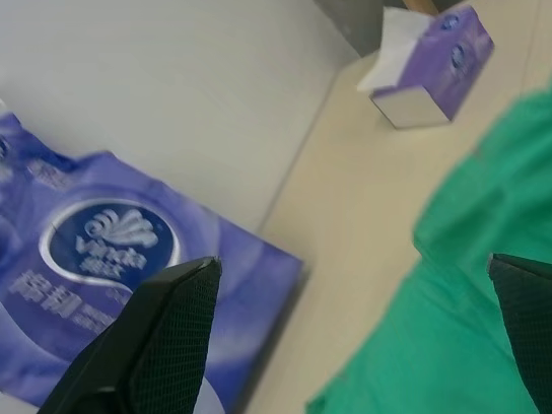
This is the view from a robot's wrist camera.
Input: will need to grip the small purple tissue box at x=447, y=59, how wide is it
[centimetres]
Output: 8.1
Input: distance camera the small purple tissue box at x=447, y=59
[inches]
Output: 17.6
